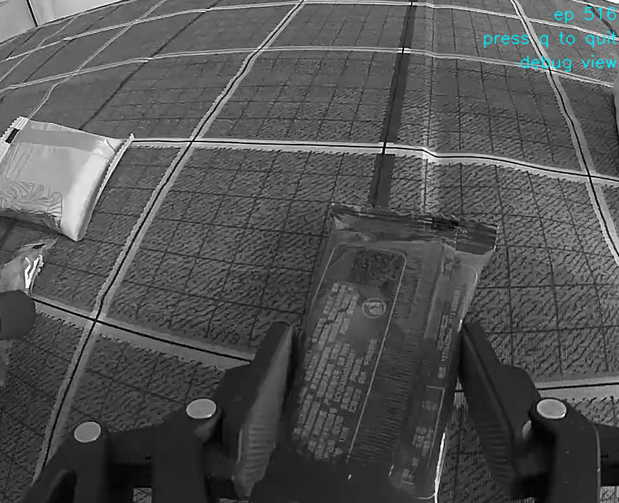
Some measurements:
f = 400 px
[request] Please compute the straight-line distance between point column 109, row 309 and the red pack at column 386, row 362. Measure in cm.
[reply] ~11.2 cm.
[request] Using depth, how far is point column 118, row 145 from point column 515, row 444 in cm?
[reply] ~23.2 cm.
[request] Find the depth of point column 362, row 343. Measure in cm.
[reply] ~11.1 cm.
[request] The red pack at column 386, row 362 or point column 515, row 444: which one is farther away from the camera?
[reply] The red pack at column 386, row 362.
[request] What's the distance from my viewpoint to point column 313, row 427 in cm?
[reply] ~9.8 cm.
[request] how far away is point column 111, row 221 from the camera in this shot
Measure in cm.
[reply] ~17.8 cm.
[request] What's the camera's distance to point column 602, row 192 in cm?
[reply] ~14.7 cm.
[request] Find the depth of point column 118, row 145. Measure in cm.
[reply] ~21.0 cm.
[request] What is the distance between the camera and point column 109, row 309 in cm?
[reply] ~14.9 cm.
